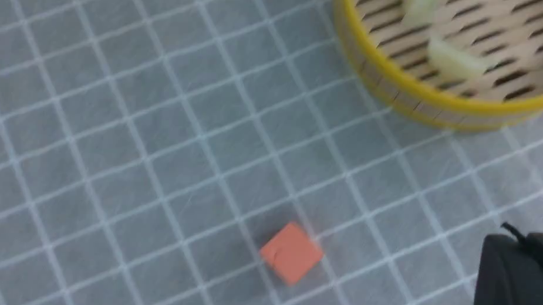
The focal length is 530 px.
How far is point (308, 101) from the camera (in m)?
0.467
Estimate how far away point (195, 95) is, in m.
0.461
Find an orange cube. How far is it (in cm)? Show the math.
Position in the image: (290, 252)
Edge pixels: (274, 235), (307, 271)
Apparent size = sqrt((307 - 274)^2 + (271 - 235)^2) = 49 px
Real size: about 3.8 cm
Distance from the camera = focal length * real size / apparent size = 530 * 3.8 / 49 = 41.1 cm
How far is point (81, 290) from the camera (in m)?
0.414
